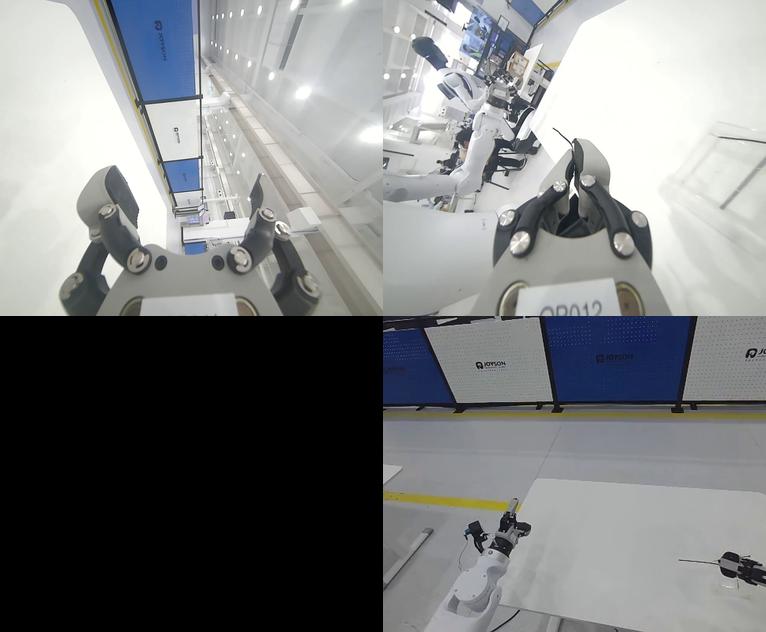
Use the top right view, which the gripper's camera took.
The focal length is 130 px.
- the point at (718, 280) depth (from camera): 154 millimetres
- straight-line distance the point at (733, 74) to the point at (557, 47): 3231 millimetres
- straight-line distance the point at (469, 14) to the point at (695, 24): 5035 millimetres
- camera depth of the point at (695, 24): 261 millimetres
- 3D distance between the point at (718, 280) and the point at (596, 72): 527 millimetres
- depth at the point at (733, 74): 201 millimetres
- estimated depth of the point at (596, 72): 457 millimetres
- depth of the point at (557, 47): 2675 millimetres
